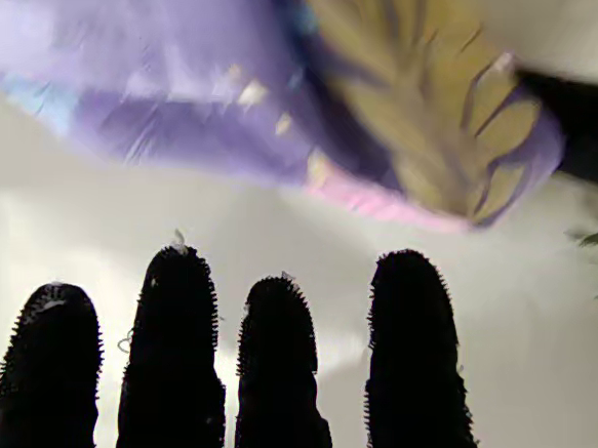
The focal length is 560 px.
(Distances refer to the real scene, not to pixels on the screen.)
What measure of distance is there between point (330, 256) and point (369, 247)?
0.206 ft

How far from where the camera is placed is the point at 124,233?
60.9 centimetres

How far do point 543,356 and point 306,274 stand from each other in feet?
1.26

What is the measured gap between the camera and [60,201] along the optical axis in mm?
577

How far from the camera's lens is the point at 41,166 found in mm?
570

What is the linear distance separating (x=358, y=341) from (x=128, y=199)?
0.37m

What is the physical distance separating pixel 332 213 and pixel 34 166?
39.4cm

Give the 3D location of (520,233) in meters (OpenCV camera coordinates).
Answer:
(0.333, 0.014, 0.856)

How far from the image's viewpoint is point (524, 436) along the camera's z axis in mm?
808

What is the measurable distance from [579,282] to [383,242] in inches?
12.54

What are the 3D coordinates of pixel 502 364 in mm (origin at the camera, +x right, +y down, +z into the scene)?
(298, 207, 831)

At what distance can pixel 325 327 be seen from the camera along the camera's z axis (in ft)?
2.51

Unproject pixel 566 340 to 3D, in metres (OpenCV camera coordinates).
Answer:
(0.402, 0.176, 0.853)

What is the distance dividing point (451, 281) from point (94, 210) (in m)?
0.51

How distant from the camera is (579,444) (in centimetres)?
81.6

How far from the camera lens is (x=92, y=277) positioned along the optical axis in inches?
23.51

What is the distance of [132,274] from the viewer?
2.022 ft

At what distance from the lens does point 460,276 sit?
83.7cm
